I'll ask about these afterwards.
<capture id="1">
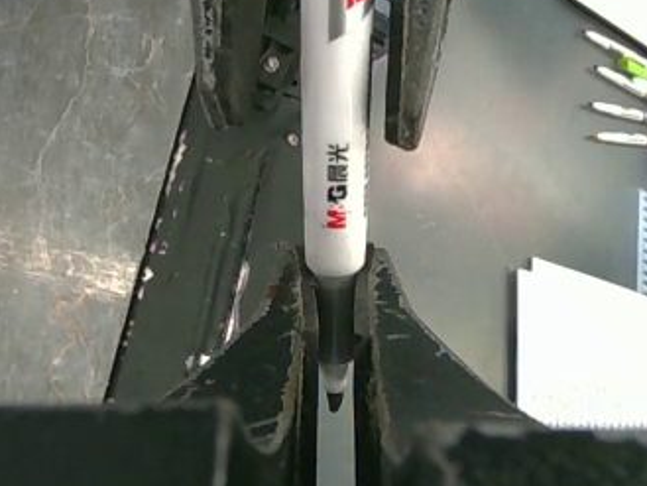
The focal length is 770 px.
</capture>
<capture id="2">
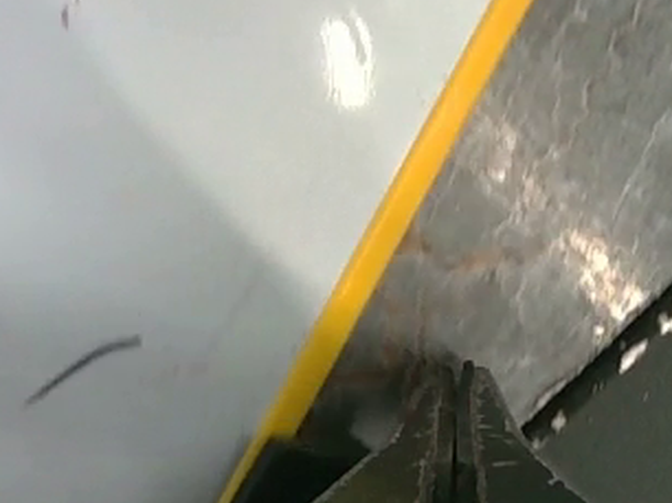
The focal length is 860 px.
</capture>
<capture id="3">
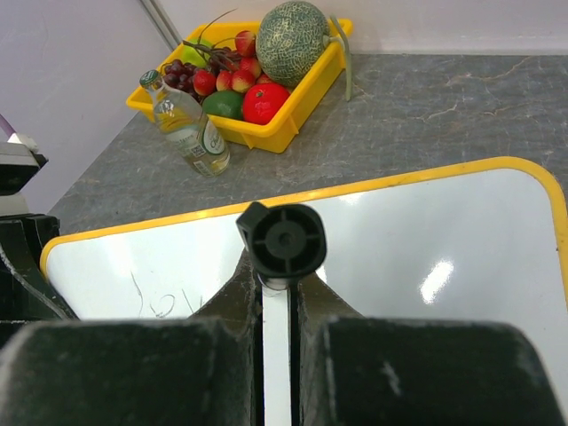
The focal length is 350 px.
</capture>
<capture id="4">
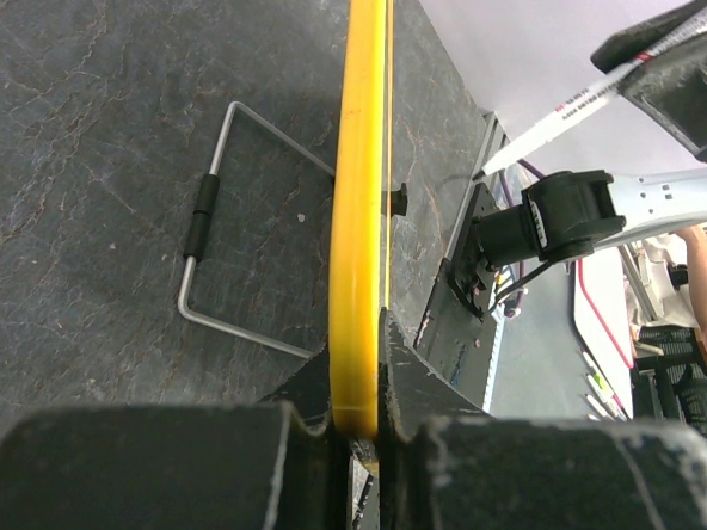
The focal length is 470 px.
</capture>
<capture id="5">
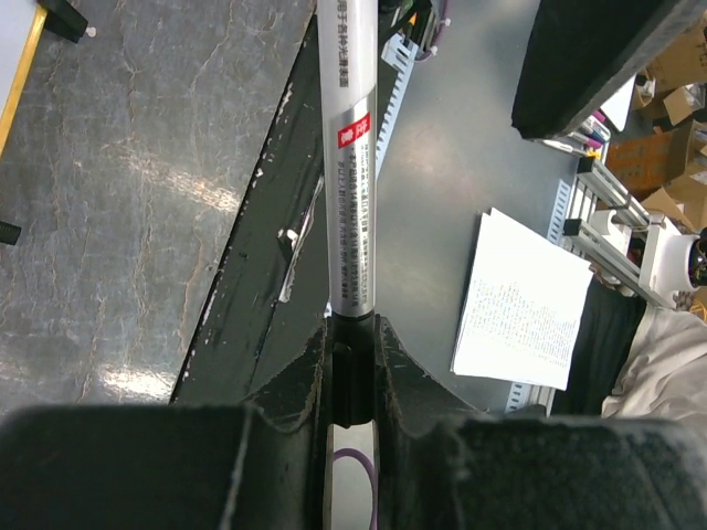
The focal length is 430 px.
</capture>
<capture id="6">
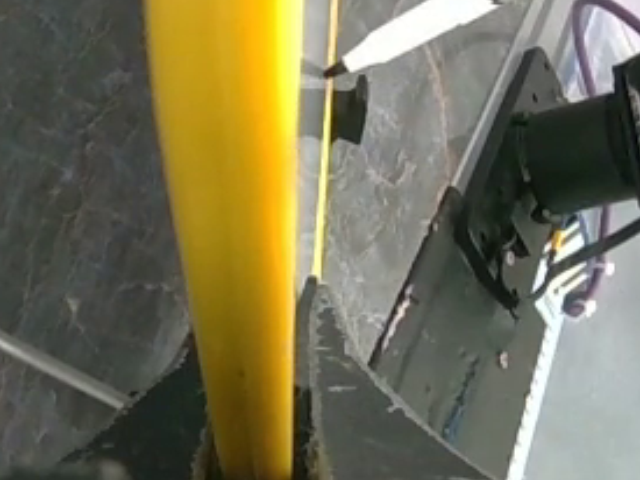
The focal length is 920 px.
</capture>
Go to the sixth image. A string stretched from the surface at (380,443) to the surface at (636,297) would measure 65.0 centimetres.
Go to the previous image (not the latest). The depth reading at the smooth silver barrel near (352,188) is 8.6 centimetres.
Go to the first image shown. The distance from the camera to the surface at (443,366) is 8.9 centimetres.
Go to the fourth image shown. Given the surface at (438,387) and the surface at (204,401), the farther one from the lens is the surface at (204,401).
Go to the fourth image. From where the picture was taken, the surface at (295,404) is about 7.9 centimetres away.
